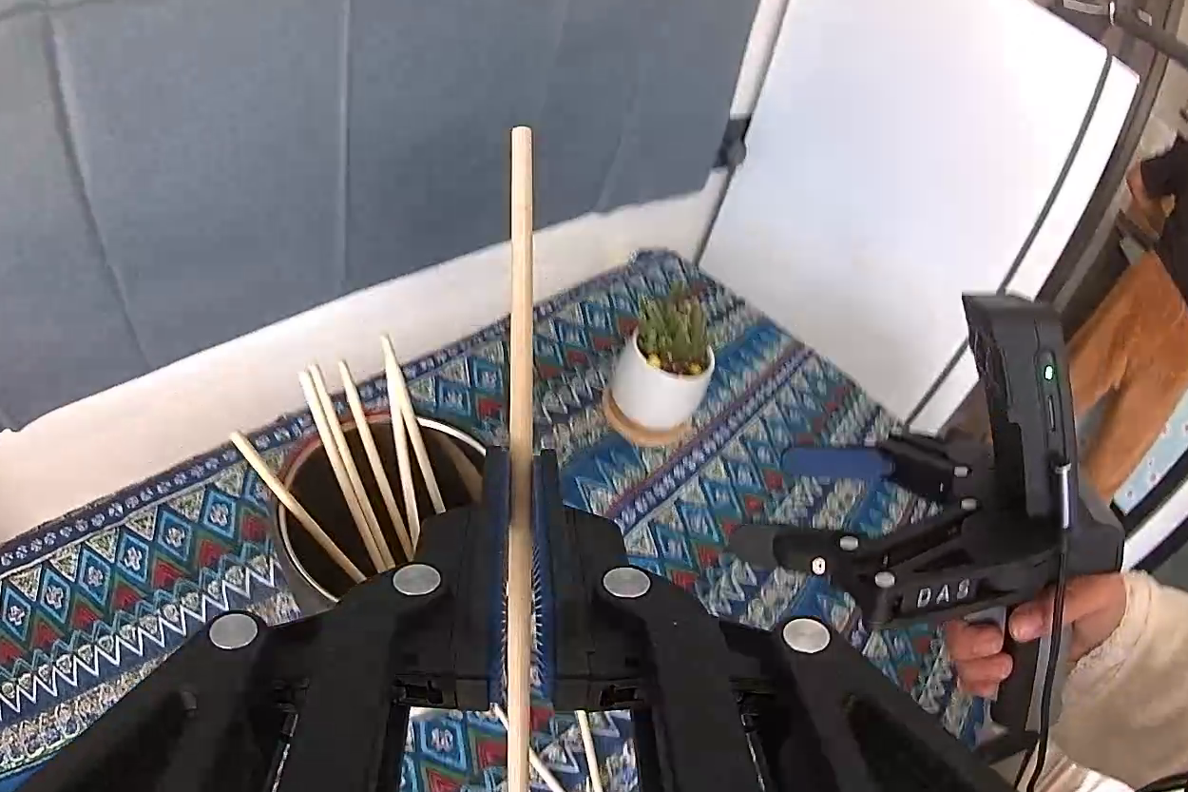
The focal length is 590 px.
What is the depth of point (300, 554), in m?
0.204
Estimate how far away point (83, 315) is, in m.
0.354
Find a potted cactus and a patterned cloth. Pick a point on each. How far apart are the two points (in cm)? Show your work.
Potted cactus: pixel (661, 374), depth ≈ 43.7 cm
Patterned cloth: pixel (149, 558), depth ≈ 31.4 cm
Difference across the image ≈ 37.8 cm
Depth difference = 43.7 - 31.4 = 12.3 cm
Straight-line distance = √(difference across the image² + depth difference²) = √(37.8² + 12.3²) = 39.8 cm
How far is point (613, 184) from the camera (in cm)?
70.6
